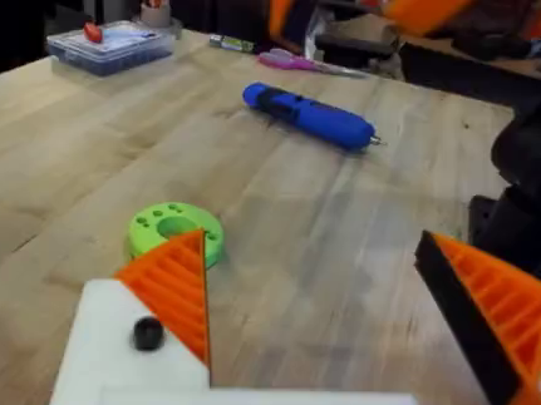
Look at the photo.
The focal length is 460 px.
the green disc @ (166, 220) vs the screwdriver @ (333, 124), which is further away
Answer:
the screwdriver
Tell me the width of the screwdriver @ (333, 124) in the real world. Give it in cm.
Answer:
roughly 4.4 centimeters
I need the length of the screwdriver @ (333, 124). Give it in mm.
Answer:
roughly 216 millimeters
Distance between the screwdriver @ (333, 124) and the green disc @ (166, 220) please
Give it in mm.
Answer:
roughly 309 millimeters
